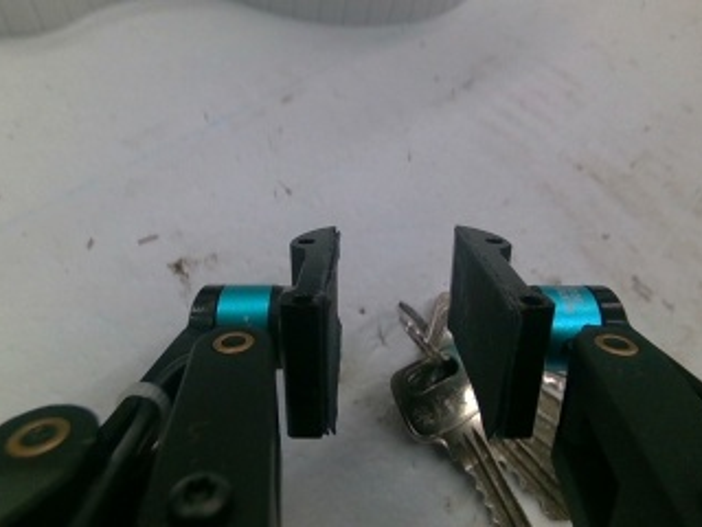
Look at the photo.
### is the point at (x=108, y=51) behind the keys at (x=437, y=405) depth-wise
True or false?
True

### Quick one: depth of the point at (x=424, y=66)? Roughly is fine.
Roughly 196 mm

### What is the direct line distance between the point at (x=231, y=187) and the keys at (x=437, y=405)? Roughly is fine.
Roughly 89 mm

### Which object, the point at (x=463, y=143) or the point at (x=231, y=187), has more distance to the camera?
The point at (x=463, y=143)

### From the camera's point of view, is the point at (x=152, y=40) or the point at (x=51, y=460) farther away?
The point at (x=152, y=40)

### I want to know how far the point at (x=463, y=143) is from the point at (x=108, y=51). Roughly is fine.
Roughly 132 mm

